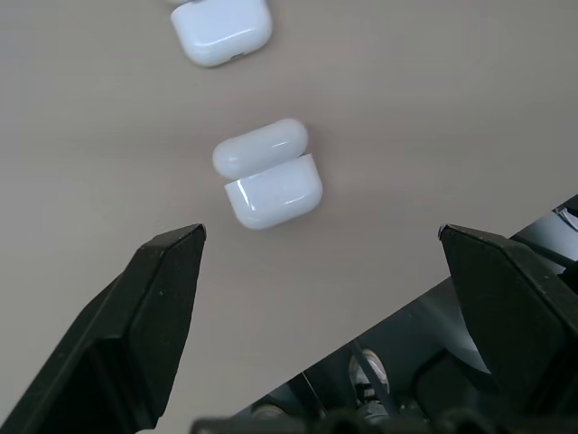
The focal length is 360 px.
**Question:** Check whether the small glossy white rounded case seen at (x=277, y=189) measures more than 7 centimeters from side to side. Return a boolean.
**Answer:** False

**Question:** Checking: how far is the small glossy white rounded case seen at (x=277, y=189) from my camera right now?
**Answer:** 17.8 centimeters.

